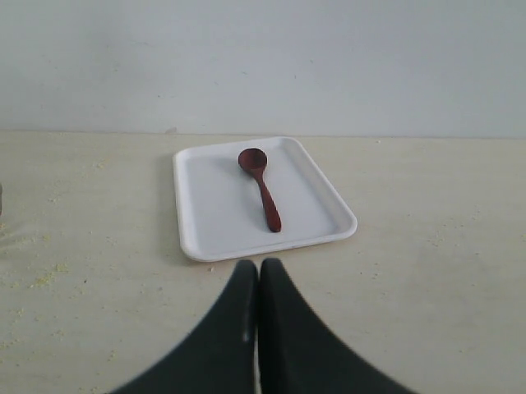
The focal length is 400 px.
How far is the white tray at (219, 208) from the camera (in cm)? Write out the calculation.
Physical size ~ 19.7 cm
Edges: (177, 208), (331, 186)
Size in pixels = sqrt((331 - 177)**2 + (208 - 186)**2) = 156 px
Depth = focal length * physical size / size in pixels = 400 * 19.7 / 156 = 50.5 cm
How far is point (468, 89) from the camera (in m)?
0.613
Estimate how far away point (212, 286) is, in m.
0.389
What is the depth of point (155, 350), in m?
0.330
